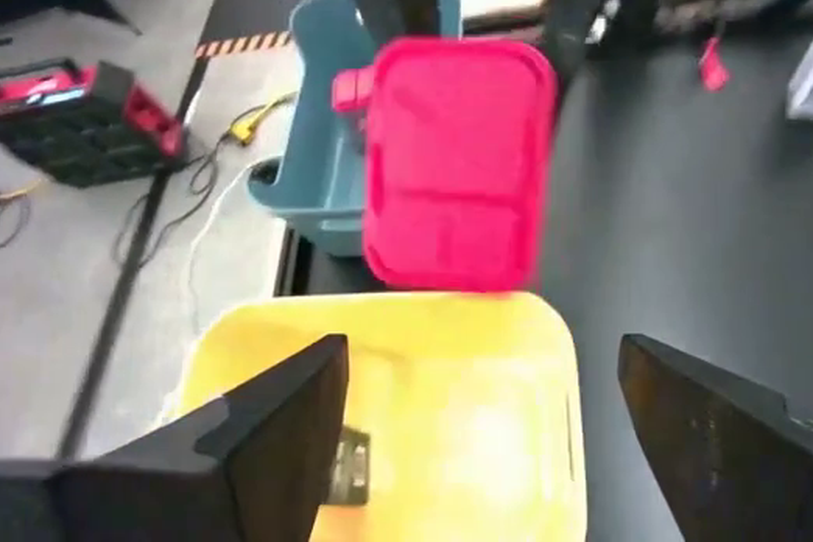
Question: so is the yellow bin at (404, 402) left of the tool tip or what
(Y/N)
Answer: Y

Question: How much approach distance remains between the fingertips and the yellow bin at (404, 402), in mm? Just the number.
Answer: 276

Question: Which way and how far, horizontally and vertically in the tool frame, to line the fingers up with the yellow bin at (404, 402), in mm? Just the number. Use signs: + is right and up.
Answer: [-43, -206]

